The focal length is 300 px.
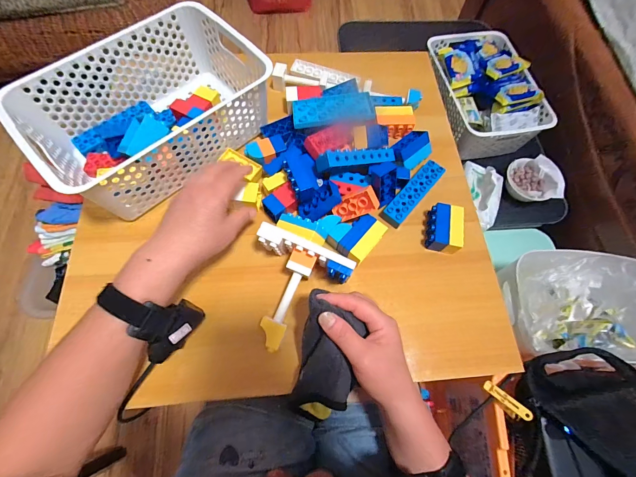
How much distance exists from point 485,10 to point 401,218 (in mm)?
1008

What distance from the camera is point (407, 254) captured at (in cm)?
45.0

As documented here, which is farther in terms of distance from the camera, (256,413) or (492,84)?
(492,84)

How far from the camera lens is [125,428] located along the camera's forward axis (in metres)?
0.760

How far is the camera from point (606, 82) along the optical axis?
0.639 meters

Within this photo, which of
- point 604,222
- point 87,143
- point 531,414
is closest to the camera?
point 531,414

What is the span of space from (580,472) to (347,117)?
56.8cm

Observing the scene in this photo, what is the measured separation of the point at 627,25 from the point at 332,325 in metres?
0.863

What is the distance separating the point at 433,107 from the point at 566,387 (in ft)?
1.559

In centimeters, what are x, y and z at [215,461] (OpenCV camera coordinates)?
(-12.5, 27.3, 36.8)

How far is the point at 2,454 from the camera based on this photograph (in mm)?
234

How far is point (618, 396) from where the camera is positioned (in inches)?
15.61

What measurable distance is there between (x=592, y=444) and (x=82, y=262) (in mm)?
713

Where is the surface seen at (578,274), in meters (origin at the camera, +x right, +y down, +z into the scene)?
(0.426, 0.059, 0.491)

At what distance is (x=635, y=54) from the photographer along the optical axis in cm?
59.5

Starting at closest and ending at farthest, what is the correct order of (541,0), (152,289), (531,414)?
(152,289), (531,414), (541,0)

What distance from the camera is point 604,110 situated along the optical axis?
2.122ft

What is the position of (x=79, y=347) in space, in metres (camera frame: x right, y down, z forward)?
(-0.218, 0.100, 0.274)

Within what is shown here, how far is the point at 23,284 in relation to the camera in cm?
88.8

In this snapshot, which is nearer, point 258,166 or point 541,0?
point 258,166

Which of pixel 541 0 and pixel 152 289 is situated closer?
pixel 152 289

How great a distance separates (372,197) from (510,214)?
58.8 centimetres

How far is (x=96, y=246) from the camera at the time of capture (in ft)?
1.480
